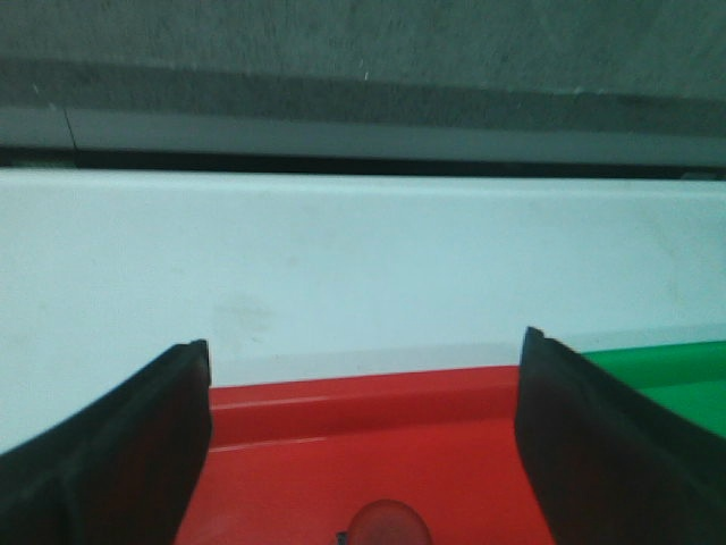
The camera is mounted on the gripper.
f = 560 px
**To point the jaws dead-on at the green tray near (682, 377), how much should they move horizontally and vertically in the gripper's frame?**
right 8.9 inches, then down 5.9 inches

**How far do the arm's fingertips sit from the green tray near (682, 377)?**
14.2 inches

